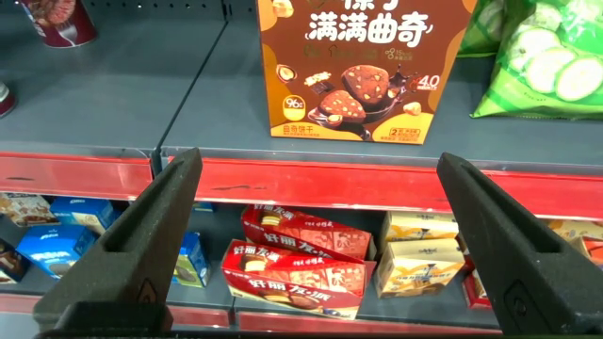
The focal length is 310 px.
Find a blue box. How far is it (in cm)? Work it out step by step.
Pixel: (53, 246)
Edge pixels: (38, 266), (69, 225)
Apparent span = sqrt((69 - 38)^2 + (266 - 225)^2) = 51 px
Physical span: about 10.3 cm
Distance from the camera = focal length * physical span / apparent span = 310 * 10.3 / 51 = 62.6 cm
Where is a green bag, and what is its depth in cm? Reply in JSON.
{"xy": [547, 76], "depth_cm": 27.7}
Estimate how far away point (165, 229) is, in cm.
8.8
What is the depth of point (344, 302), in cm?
54.2
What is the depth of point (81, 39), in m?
0.415
